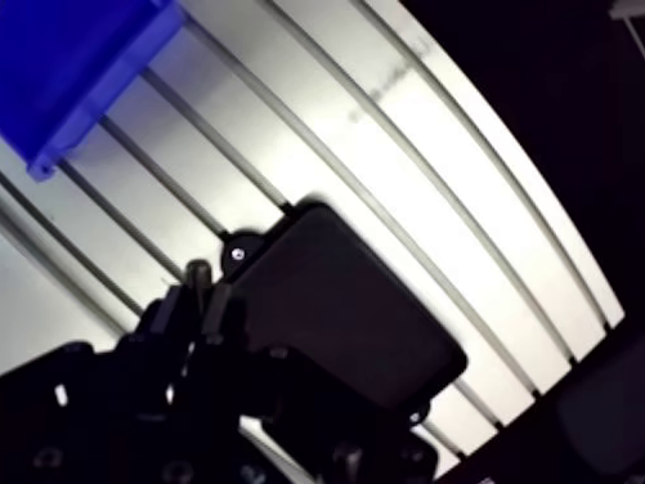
Q: Can you tell how far the surface at (331,210) is from the camera?
A: Looks like 36.8 cm.
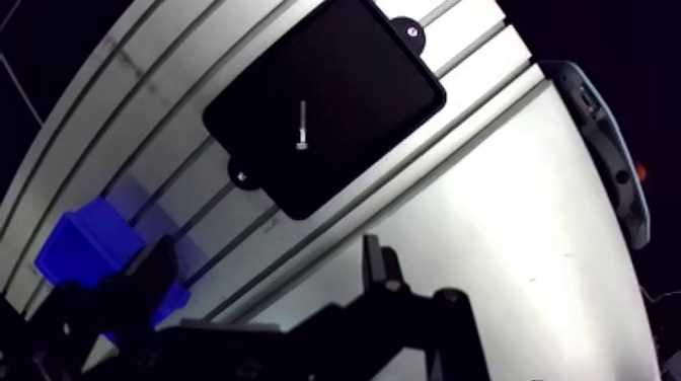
Q: Can you tell how far the surface at (418,71) is from the camera?
A: Looks like 35.7 cm.
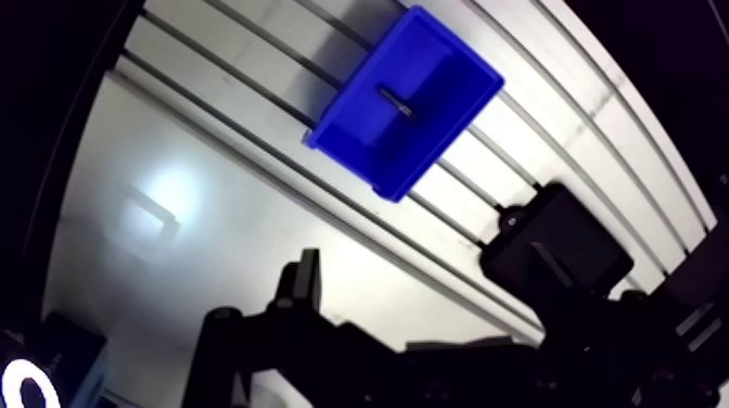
Q: Can you tell how far the surface at (432,141) is from the camera?
A: Looks like 37.2 cm.
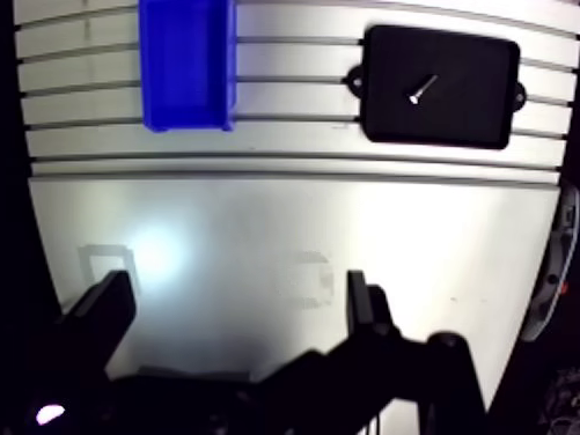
Q: Can you tell how far the surface at (416,169) is from the camera?
A: Looks like 58.1 cm.
